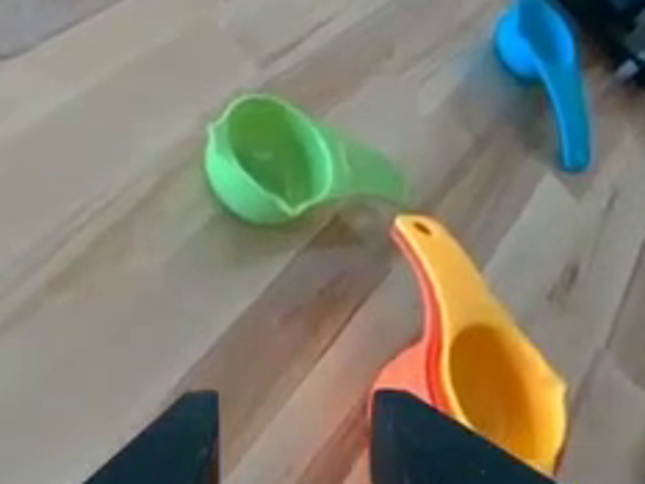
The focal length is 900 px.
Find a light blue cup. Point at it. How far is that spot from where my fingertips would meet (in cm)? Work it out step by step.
Where the fingertips would meet: at (307, 435), depth ~ 11.0 cm
Light blue cup: at (543, 64), depth ~ 64.2 cm
Forward = object depth - fingertip depth = 64.2 - 11.0 = 53.2 cm
Right of the fingertips ~ 22.0 cm
Down from the fingertips ~ -17.3 cm
Straight-line distance = sqrt(forward**2 + right**2 + down**2) = sqrt(53.2**2 + 22.0**2 + (-17.3)**2) = 60.1 cm
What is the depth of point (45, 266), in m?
0.390
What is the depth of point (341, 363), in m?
0.448
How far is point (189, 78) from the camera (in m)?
0.491
